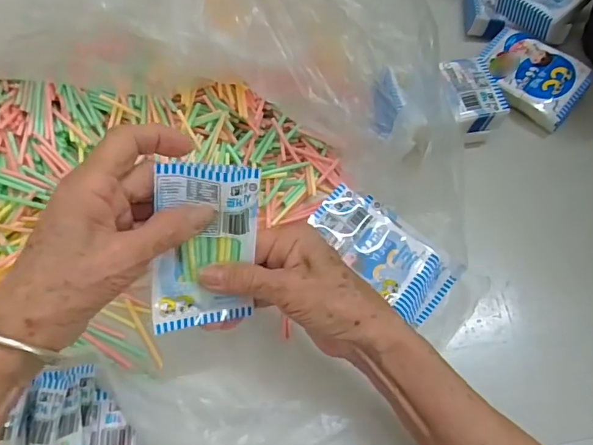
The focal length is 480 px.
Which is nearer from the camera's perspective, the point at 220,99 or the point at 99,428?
the point at 99,428

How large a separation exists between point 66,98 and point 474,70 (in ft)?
1.270

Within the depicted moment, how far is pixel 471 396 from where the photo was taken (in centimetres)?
28.8

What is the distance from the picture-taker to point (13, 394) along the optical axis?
0.247 metres

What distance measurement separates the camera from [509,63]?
473mm

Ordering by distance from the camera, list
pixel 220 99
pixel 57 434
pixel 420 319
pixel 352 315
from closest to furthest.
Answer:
pixel 352 315
pixel 57 434
pixel 420 319
pixel 220 99

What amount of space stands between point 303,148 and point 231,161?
0.068 meters

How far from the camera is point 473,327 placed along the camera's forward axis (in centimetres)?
38.9

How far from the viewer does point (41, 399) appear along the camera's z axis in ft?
1.153

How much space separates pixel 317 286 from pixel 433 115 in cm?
20.7

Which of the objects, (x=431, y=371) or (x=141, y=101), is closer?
(x=431, y=371)

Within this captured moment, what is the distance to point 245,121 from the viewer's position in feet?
1.446

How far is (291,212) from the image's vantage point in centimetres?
43.1

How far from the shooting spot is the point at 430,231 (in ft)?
1.329

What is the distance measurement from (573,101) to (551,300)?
0.652 feet

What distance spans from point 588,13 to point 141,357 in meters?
0.551

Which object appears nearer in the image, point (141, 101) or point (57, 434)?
point (57, 434)

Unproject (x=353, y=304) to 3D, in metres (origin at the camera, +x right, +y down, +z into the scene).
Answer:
(0.034, 0.049, 0.285)

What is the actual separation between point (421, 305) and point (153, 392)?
0.215 metres

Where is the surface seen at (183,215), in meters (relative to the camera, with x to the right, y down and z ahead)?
(-0.063, -0.004, 0.278)

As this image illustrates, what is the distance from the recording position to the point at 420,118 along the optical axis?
1.320ft

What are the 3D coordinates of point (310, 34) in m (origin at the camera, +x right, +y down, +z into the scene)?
(0.013, -0.161, 0.408)

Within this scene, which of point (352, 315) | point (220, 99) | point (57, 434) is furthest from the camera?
point (220, 99)
